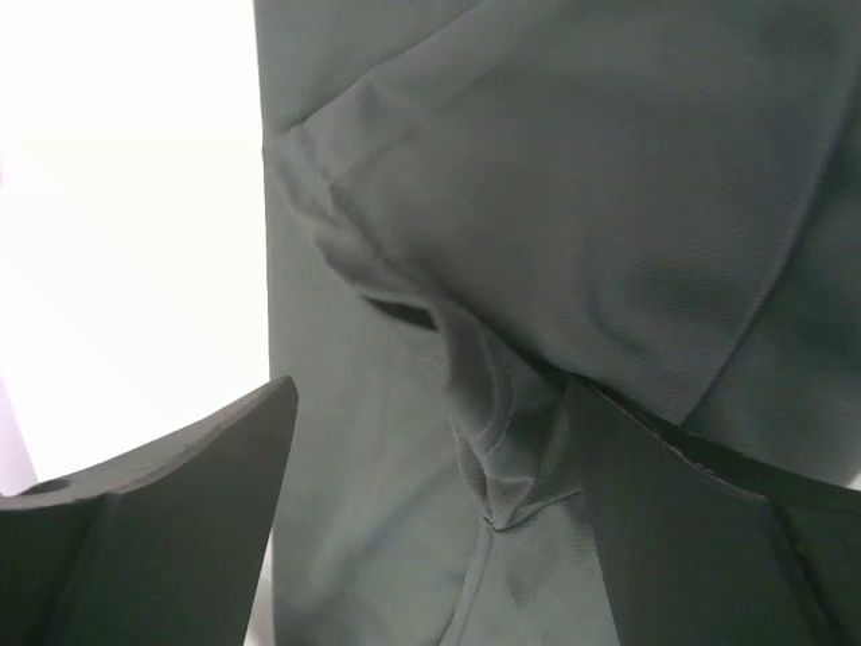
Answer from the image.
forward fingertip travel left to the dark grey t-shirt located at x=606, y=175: 0.03 m
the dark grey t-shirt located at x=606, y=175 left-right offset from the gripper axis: 0.04 m to the right
